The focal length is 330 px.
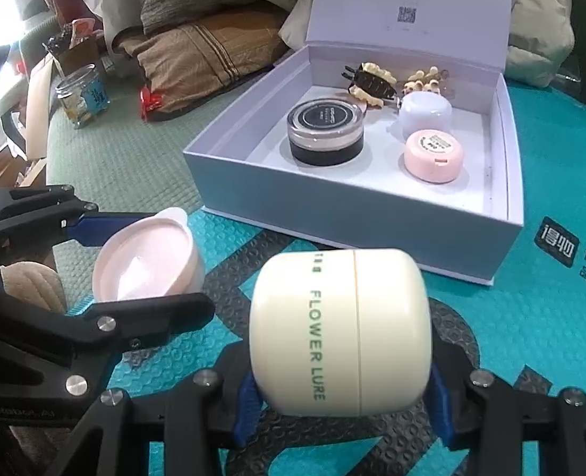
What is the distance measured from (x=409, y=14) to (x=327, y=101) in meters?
0.14

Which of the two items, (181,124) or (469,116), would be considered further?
(181,124)

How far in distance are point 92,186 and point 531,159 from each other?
0.46 meters

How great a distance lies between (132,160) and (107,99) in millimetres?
216

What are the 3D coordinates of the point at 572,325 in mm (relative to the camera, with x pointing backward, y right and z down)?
(-150, 179, 61)

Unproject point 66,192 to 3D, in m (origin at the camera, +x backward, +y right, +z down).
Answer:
(-0.154, -0.132, -0.024)

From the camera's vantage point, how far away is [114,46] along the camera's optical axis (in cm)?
43.4

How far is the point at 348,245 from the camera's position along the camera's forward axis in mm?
208

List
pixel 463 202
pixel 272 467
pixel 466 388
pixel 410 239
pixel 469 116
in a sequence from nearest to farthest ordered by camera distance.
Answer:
pixel 466 388 < pixel 272 467 < pixel 410 239 < pixel 463 202 < pixel 469 116

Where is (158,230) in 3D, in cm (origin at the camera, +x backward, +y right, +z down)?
(-15.4, -6.8, -0.3)

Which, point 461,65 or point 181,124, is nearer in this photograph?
point 461,65

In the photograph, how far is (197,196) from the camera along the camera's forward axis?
27.4 cm

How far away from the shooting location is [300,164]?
0.27 meters

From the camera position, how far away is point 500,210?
18.1 centimetres

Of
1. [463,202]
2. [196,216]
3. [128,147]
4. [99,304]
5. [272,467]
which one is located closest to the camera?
[99,304]

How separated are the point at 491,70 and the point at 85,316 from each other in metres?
0.36

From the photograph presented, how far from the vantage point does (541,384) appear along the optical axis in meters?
0.14

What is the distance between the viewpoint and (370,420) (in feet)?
0.49

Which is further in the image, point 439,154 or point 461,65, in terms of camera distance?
point 461,65

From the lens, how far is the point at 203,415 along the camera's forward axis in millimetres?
68

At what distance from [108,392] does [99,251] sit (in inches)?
8.50

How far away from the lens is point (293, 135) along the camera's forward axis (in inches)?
10.12

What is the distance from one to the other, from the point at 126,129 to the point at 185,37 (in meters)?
0.14
